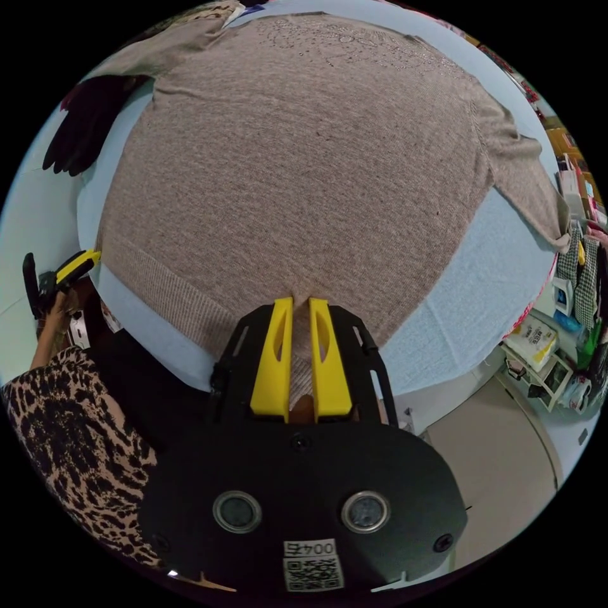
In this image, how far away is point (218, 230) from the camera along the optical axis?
5.70 inches

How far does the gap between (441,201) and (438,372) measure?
0.623ft

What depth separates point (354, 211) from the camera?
12.7 centimetres

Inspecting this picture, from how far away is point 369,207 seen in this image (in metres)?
0.124

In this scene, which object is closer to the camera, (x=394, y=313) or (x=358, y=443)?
(x=358, y=443)

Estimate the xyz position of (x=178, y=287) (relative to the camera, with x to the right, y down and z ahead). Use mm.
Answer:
(-146, -26, 173)

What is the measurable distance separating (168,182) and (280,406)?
0.780ft

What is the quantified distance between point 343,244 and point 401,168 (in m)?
0.087

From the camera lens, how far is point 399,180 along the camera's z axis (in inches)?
4.36

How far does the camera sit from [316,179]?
0.396ft

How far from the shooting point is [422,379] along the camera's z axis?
7.08 inches

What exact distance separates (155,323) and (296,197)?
0.253 meters

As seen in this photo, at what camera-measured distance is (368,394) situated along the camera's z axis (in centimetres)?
6.3

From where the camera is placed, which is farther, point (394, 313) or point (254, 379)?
point (394, 313)

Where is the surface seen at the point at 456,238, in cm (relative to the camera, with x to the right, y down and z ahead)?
(14.0, -6.6, 11.9)

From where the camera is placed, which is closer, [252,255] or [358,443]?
[358,443]

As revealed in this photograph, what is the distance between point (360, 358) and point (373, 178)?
138mm

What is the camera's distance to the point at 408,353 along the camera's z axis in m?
0.169

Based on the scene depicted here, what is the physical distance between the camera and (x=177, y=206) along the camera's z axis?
5.46 inches

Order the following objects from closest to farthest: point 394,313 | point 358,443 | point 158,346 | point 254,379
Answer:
1. point 358,443
2. point 254,379
3. point 394,313
4. point 158,346

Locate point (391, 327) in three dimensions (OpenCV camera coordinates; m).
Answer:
(0.083, 0.017, 0.158)

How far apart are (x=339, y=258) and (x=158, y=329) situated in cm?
26.6

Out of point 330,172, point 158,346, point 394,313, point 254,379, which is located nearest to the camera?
point 254,379
